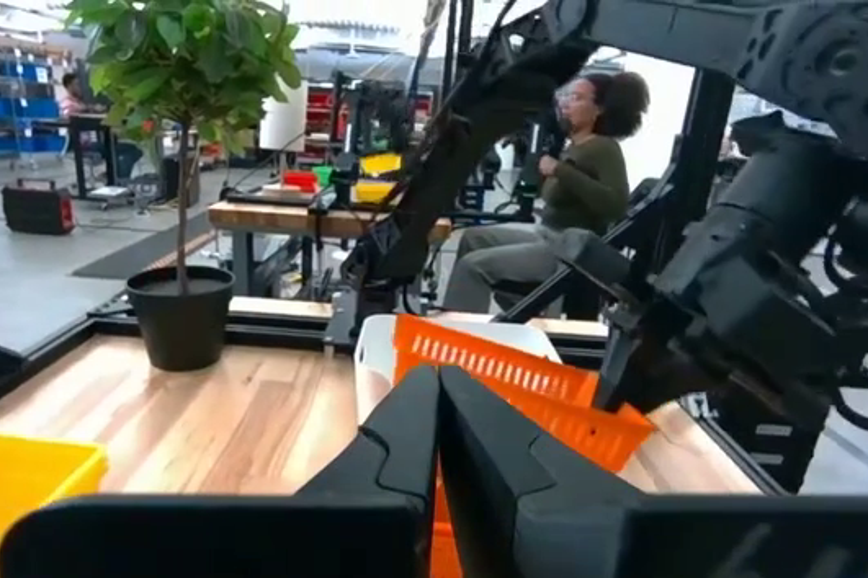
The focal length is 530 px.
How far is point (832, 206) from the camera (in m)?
0.30
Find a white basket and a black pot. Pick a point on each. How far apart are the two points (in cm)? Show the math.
White basket: pixel (371, 374), depth ≈ 46.5 cm
Black pot: pixel (180, 319), depth ≈ 57.9 cm
Difference across the image ≈ 21.9 cm
Depth difference = 57.9 - 46.5 = 11.4 cm
Distance = sqrt(difference across the image^2 + depth difference^2) = sqrt(21.9^2 + 11.4^2) = 24.7 cm
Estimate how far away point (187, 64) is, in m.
0.48
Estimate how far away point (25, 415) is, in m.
0.50
